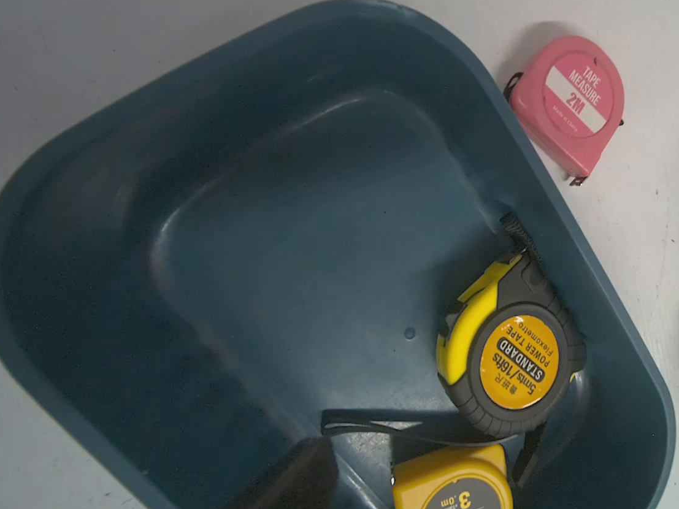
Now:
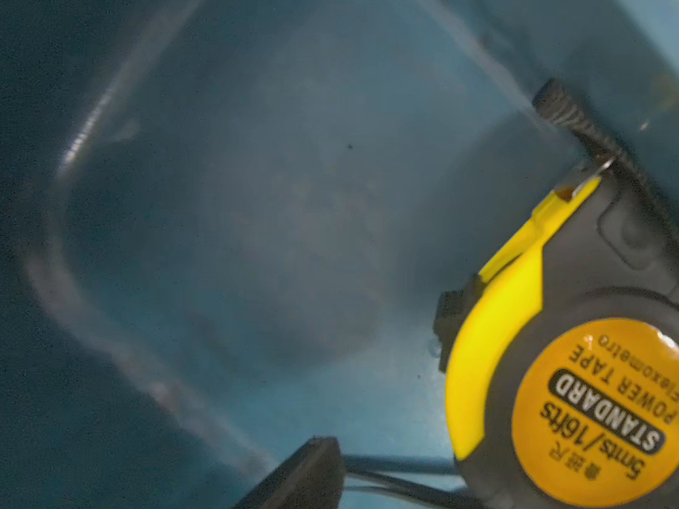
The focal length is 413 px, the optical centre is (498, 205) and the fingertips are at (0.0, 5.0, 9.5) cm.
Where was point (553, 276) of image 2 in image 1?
[501, 295]
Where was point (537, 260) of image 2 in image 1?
[495, 288]
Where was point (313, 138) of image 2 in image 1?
[362, 208]
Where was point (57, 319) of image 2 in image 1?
[162, 290]
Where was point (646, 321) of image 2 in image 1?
[538, 317]
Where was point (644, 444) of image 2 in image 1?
[536, 376]
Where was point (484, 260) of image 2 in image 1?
[459, 294]
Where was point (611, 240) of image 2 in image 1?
[525, 281]
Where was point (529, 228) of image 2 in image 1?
[484, 277]
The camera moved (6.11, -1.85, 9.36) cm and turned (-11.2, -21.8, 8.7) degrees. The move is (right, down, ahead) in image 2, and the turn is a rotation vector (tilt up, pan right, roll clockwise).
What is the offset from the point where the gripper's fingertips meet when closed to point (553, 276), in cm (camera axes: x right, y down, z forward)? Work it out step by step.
In image 1: (501, 295)
Lens distortion: small
With the camera's turn undone = (501, 295) rotated by (11.2, 21.8, -8.7) degrees = (673, 202)
Shift in x = 673 - 553 = 120 px
Pixels from centre = 673 - 498 = 175 px
Depth = (focal length * move right - pixels from centre * move ahead) / shift = (413 * 6.11 - 175 * 9.36) / 120 = (2523.43 - 1638) / 120 = 885.43 / 120 = 7.4 cm
Right of the camera = (x - centre x) * depth / focal length = (553 - 498) * 7.4 / 413 = 1.0 cm
Down from the camera = (y - centre y) * depth / focal length = (276 - 205) * 7.4 / 413 = 1.3 cm
From the fingertips = (right, down, depth) - fingertips = (1.0, 1.3, 7.4) - (0.0, 5.0, 9.5) = (1.0, -3.7, -2.1) cm
Between the fingers? no
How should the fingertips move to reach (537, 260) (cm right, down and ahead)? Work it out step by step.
In image 1: (495, 288)
Lens distortion: small
With the camera's turn undone = (495, 288) rotated by (11.2, 21.8, -8.7) degrees = (665, 196)
Shift in x = 665 - 537 = 128 px
Pixels from centre = 665 - 498 = 167 px
Depth = (focal length * move right - pixels from centre * move ahead) / shift = (413 * 6.11 - 167 * 9.36) / 128 = (2523.43 - 1563.12) / 128 = 960.31 / 128 = 7.5 cm
Right of the camera = (x - centre x) * depth / focal length = (537 - 498) * 7.5 / 413 = 0.7 cm
Down from the camera = (y - centre y) * depth / focal length = (260 - 205) * 7.5 / 413 = 1.0 cm
From the fingertips = (right, down, depth) - fingertips = (0.7, 1.0, 7.5) - (0.0, 5.0, 9.5) = (0.7, -4.0, -2.0) cm
Between the fingers? no
